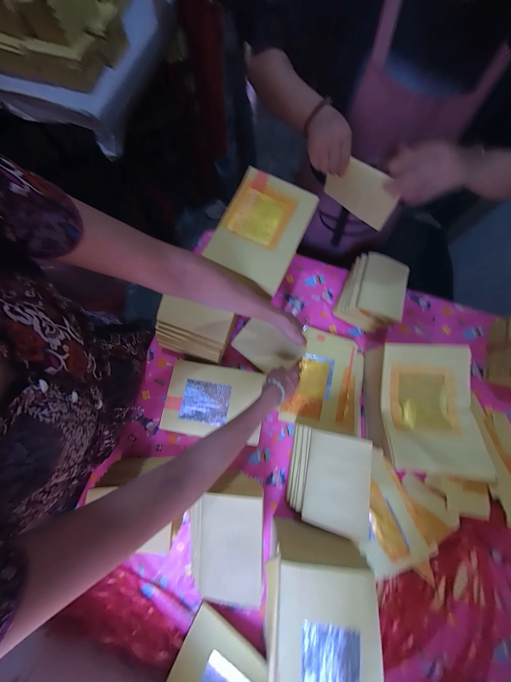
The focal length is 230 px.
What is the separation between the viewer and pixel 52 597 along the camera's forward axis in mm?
183

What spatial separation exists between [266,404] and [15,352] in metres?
0.34

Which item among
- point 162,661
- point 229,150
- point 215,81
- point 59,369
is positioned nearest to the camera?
point 59,369

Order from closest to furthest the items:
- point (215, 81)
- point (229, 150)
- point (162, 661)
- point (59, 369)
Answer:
point (59, 369), point (162, 661), point (215, 81), point (229, 150)

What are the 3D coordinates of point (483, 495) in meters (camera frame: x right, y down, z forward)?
(0.519, 0.351, 0.521)

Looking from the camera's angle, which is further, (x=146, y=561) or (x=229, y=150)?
(x=229, y=150)

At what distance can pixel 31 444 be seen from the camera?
8.05 inches

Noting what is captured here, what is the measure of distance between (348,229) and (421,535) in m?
0.80

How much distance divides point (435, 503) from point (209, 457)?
0.56 metres

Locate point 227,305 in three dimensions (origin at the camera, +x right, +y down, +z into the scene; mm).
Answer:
(-48, -60, 395)

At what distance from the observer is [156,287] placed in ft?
1.07

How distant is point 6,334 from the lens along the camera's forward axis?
18.9cm

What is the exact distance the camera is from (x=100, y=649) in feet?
1.43

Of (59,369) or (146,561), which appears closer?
(59,369)

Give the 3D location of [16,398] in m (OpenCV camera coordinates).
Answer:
(-0.208, 0.050, 0.200)

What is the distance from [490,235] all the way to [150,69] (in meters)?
1.65

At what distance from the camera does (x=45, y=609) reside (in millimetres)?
178

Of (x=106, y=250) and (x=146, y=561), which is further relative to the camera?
(x=146, y=561)

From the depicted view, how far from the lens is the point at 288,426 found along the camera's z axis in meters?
0.58

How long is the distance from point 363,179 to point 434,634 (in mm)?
955

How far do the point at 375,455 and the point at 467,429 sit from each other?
221mm

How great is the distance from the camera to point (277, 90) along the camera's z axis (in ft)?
1.64

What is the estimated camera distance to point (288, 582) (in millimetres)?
428
